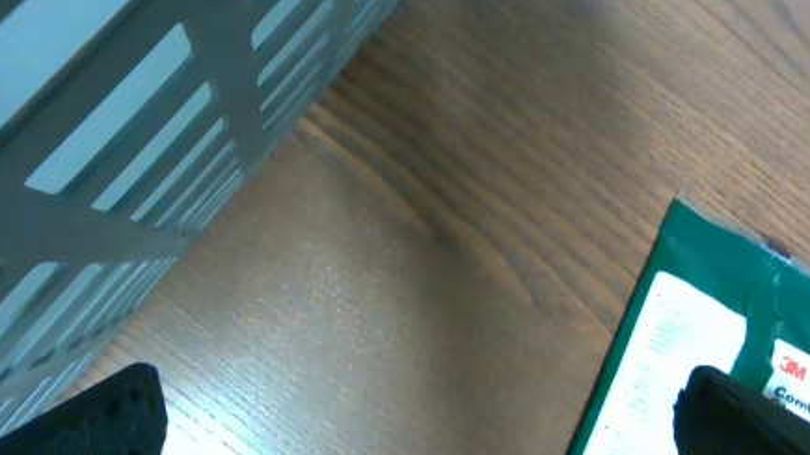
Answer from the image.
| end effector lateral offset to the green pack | 16 centimetres to the right |
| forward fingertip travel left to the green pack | 17 centimetres |
